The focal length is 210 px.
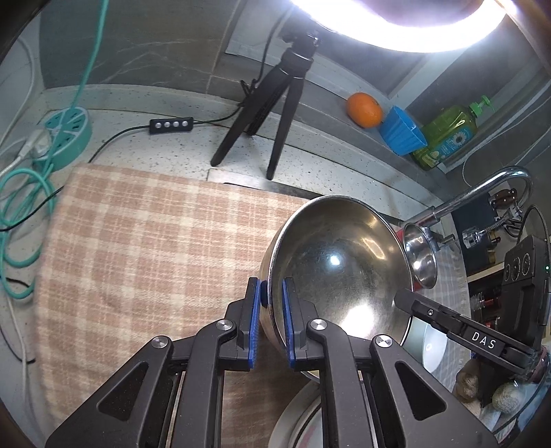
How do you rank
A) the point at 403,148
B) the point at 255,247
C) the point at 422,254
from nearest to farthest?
the point at 255,247
the point at 422,254
the point at 403,148

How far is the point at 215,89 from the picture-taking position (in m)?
0.270

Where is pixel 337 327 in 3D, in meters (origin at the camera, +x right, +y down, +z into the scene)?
(0.025, 0.041, 0.075)

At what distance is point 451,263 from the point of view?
0.458 metres

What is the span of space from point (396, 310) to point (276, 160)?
236 millimetres

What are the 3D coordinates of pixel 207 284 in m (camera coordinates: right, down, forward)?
(-0.064, 0.057, 0.186)

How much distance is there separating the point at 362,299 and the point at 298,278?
0.218 feet

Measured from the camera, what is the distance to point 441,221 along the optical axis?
584mm

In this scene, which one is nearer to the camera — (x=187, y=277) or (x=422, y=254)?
(x=187, y=277)

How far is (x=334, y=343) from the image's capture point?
0.216ft

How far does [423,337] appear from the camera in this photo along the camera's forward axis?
204 mm

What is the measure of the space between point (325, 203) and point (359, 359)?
11.7 cm

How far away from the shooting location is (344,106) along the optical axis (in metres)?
0.374

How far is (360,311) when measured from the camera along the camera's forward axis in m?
0.166

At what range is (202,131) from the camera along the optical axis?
0.302 meters

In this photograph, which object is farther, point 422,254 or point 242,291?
point 422,254

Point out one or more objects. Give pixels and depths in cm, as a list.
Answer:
- checked cloth (144, 241): 17.5 cm
- big steel bowl (338, 272): 17.3 cm

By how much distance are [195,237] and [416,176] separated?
531mm
